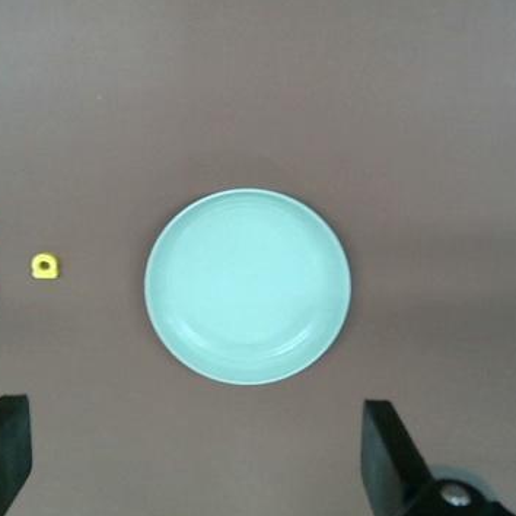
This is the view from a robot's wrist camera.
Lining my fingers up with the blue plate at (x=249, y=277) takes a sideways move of 2.6 cm right.
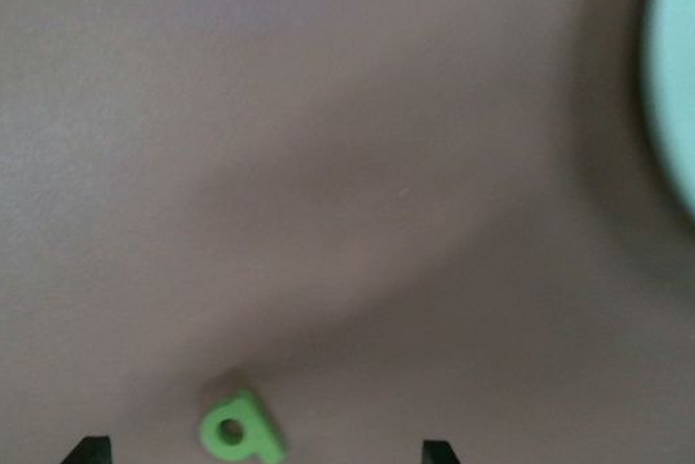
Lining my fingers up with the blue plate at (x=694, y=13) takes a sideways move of 14.7 cm right.
